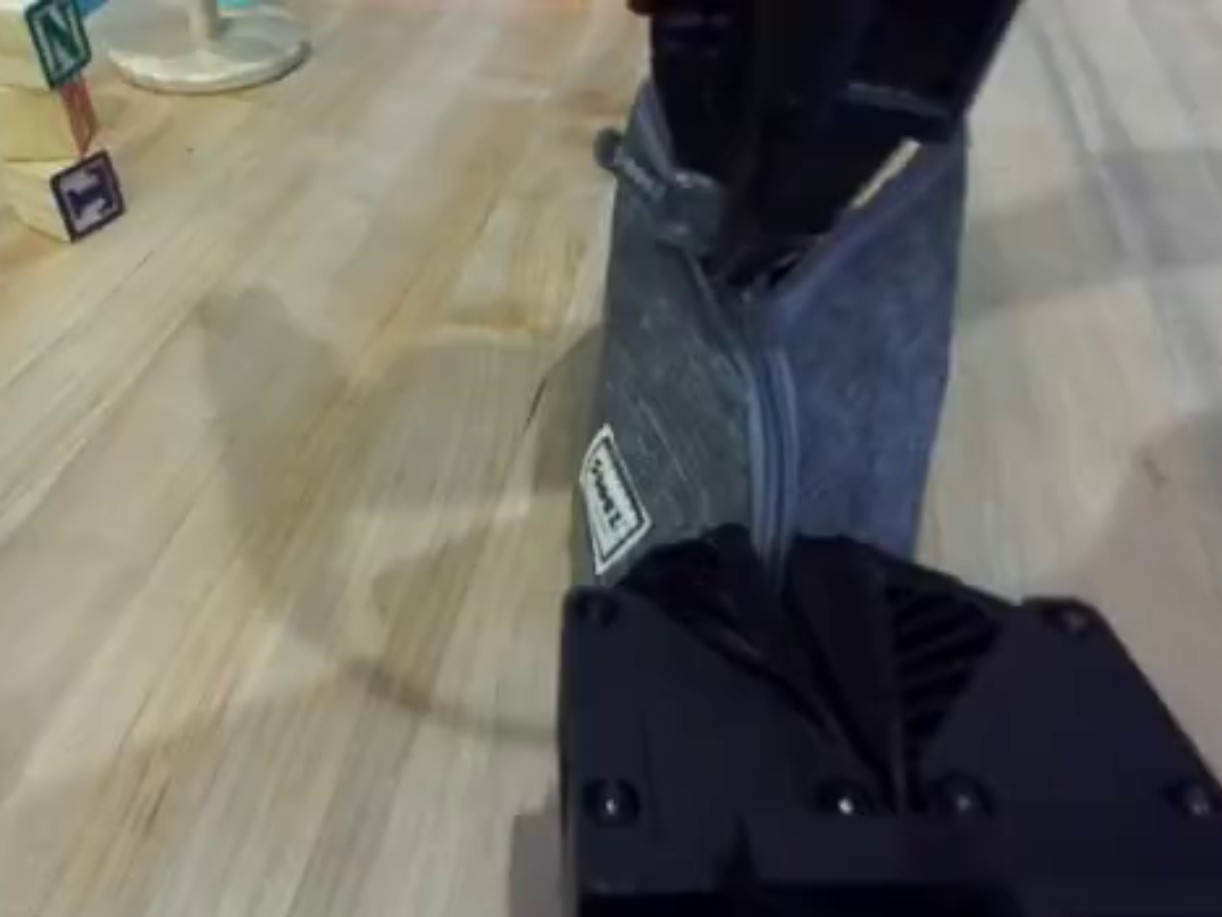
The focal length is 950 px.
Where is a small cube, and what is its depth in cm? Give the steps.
Location: (61, 192)
Opposite edges: (59, 162), (68, 240)
Size in the image = √((68 - 59)² + (240 - 162)²) = 79 px
Physical size ≈ 3.0 cm
Distance = focal length × physical size / size in the image = 950 × 3.0 / 79 = 36.1 cm
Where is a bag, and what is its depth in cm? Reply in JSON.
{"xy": [768, 395], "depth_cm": 20.4}
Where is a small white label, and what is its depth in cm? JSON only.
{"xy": [617, 521], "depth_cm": 21.6}
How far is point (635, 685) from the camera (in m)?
0.14
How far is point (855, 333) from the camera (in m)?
0.22
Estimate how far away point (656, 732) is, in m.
0.14
